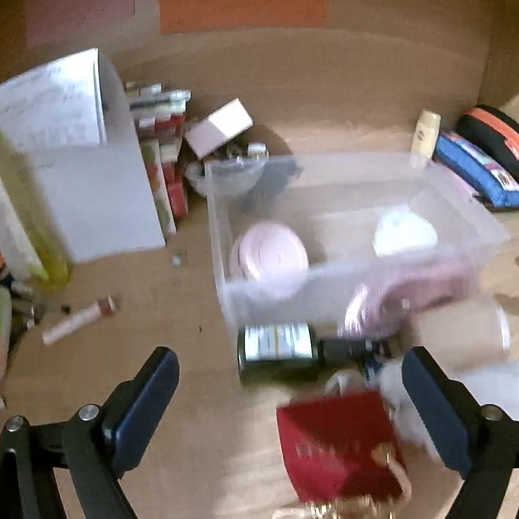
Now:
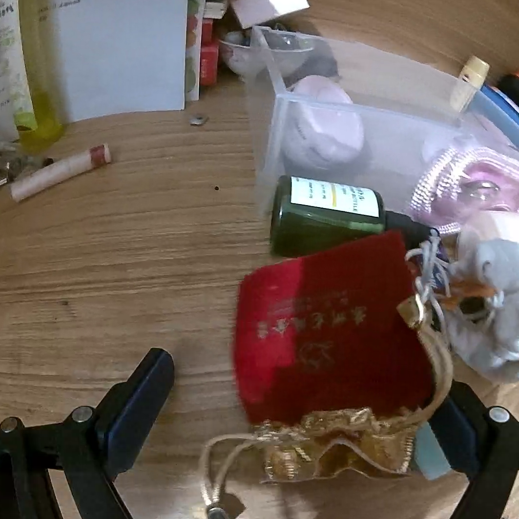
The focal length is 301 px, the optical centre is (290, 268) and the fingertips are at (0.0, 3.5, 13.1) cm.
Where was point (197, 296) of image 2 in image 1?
[200, 421]
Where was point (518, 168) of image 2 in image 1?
[442, 273]
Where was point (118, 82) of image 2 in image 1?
[104, 228]
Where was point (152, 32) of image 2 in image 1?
[119, 187]
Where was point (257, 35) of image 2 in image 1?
[209, 173]
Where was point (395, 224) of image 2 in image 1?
[330, 350]
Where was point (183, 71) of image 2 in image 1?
[155, 213]
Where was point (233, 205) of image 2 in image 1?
[215, 344]
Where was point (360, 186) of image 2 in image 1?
[300, 320]
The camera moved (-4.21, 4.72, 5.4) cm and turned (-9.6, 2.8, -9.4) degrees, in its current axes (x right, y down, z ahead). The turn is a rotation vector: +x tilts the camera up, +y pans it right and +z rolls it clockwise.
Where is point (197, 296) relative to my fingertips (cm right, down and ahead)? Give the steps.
Same point in image 1: (200, 421)
Lens distortion: too large to triangulate
Estimated depth ≈ 13.9 cm
Right of the camera ≈ -4.5 cm
Down from the camera ≈ 1.3 cm
Offset = (right, down, depth) − fingertips = (-4.5, 1.3, 13.9) − (0.0, 3.5, 13.1) = (-4.5, -2.2, 0.8) cm
Between the fingers? maybe
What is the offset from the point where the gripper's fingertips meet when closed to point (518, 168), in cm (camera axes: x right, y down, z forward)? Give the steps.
Same point in image 1: (442, 273)
Lens distortion: too large to triangulate
Estimated depth ≈ 14.0 cm
Right of the camera ≈ 14.2 cm
Down from the camera ≈ -6.2 cm
Offset = (right, down, depth) − fingertips = (14.2, -6.2, 14.0) − (0.0, 3.5, 13.1) = (14.2, -9.7, 0.9) cm
Between the fingers? no
